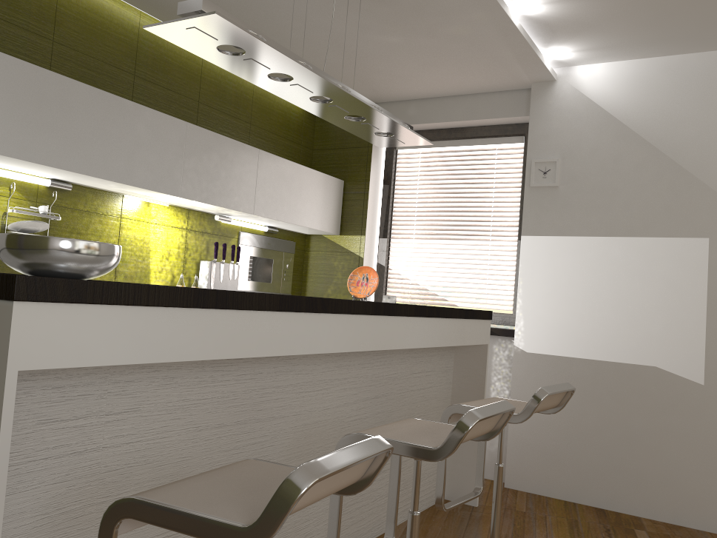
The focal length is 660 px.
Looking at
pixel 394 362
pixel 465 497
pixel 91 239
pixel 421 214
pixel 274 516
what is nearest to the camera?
pixel 274 516

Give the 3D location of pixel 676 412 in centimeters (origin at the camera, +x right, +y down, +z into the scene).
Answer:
(184, 83, 379)

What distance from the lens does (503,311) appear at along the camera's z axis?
15.0 m

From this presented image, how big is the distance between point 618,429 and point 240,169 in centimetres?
280

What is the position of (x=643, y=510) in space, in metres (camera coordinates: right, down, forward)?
(1.66, 1.41, 3.84)

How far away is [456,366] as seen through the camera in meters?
3.91

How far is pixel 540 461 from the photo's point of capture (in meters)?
4.15

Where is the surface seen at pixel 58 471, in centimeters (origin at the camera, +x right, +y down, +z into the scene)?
(-76, 51, 166)

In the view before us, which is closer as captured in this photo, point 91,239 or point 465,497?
point 465,497

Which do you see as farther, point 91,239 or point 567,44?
point 567,44

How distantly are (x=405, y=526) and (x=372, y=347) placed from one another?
49.5 inches

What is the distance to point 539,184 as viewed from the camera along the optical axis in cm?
427

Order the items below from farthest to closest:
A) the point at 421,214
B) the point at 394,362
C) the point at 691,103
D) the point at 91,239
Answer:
1. the point at 421,214
2. the point at 691,103
3. the point at 91,239
4. the point at 394,362

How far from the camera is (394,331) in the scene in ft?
9.13

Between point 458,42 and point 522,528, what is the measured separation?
272 centimetres

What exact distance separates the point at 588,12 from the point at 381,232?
7.40 ft

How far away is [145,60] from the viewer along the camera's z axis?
12.6 ft

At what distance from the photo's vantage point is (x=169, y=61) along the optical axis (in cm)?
401

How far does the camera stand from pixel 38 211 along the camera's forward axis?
3317mm

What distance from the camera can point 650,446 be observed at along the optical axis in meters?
3.85

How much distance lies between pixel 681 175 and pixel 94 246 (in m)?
3.42

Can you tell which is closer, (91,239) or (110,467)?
(110,467)

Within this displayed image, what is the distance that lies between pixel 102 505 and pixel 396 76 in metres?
3.44
